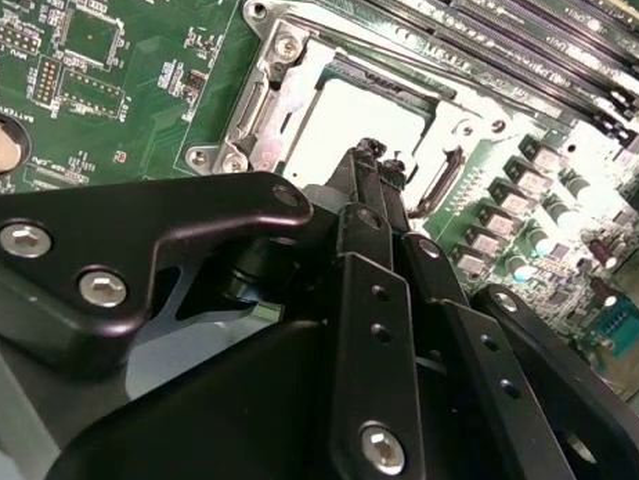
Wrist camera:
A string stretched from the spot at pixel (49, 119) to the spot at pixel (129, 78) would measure 3.3 cm.
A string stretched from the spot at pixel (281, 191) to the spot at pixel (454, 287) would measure 4.2 cm.
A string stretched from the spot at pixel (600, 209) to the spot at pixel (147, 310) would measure 20.3 cm.
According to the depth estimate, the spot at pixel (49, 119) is 18.6 cm from the camera.
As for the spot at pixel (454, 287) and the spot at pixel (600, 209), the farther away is the spot at pixel (600, 209).
